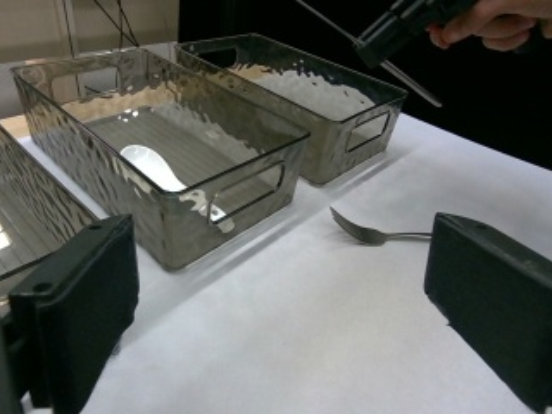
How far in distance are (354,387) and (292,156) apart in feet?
0.589

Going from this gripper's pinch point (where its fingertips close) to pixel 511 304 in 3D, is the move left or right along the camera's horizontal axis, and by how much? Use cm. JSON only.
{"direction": "right", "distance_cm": 4.3}

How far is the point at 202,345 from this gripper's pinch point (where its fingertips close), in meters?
0.157

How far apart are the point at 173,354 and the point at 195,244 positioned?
0.265ft

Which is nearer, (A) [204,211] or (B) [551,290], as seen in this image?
(B) [551,290]

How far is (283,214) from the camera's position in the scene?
1.170ft

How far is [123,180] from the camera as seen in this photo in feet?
0.872

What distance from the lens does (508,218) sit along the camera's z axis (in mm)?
410

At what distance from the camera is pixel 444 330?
28.0cm

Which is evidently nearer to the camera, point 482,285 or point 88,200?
point 482,285

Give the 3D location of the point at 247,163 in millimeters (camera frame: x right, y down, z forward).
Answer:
(-21, -32, 273)

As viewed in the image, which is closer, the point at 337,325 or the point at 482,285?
the point at 482,285

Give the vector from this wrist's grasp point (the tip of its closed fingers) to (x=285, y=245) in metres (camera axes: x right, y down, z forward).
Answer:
(0.005, 0.026, 0.210)

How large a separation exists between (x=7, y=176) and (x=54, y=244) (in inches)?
3.48

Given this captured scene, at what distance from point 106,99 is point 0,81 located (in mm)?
962

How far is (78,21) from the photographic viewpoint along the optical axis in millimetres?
1196

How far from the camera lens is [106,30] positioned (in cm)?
127.1

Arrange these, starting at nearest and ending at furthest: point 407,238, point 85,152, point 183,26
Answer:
point 85,152
point 407,238
point 183,26

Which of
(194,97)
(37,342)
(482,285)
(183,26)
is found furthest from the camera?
(183,26)

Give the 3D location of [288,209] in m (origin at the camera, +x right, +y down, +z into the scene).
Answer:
(0.012, 0.002, 0.364)

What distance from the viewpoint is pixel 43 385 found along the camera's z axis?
0.063 m

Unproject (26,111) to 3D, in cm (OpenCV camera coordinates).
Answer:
(-25.1, -9.7, 36.0)

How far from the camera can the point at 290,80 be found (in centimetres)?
55.5

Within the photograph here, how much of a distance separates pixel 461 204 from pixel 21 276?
0.409m

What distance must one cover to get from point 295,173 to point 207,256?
0.111 metres

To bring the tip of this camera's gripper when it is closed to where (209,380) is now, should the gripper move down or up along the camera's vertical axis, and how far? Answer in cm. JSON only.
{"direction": "down", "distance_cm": 9.6}

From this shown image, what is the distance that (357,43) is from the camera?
0.338 meters
